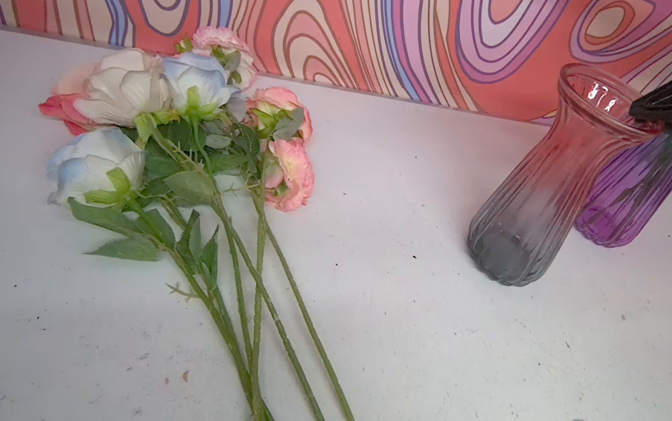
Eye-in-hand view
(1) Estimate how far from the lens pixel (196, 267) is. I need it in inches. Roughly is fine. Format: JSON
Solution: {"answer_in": 15}
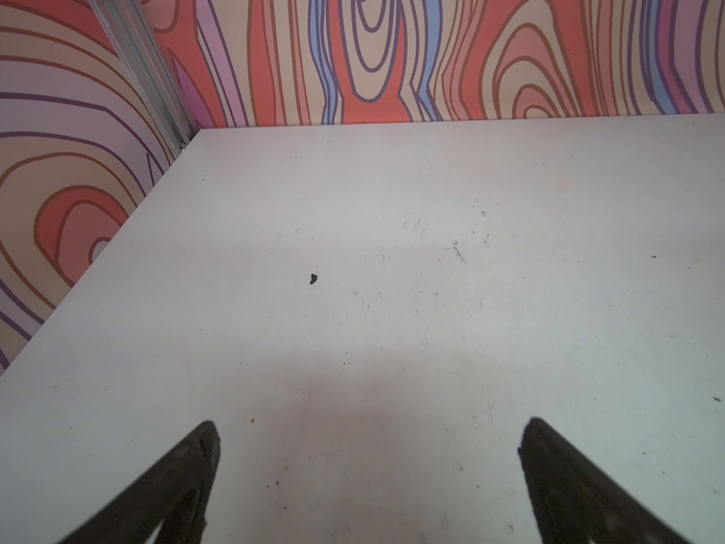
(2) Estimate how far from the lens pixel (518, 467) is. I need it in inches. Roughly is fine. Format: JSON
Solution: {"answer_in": 6}
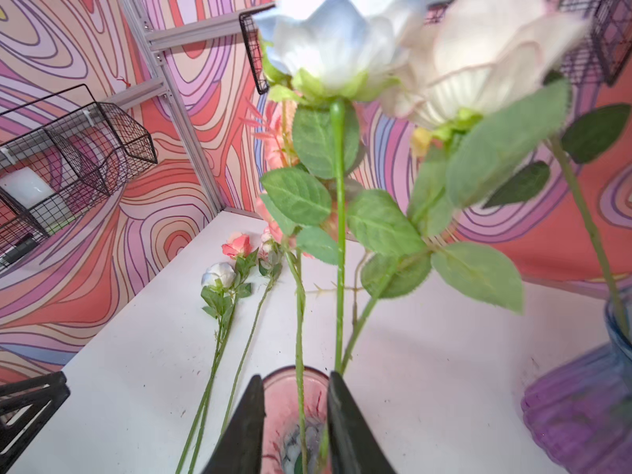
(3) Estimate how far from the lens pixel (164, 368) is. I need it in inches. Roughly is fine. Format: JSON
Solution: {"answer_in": 20}
